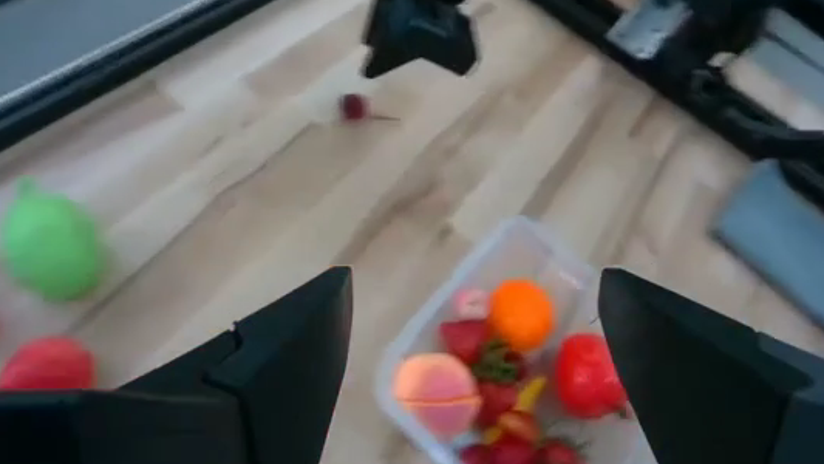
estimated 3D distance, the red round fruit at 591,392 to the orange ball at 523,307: 7.1 centimetres
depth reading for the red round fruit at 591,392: 33.0 centimetres
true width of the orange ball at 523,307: 4.8 centimetres
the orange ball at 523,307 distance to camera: 35.8 centimetres
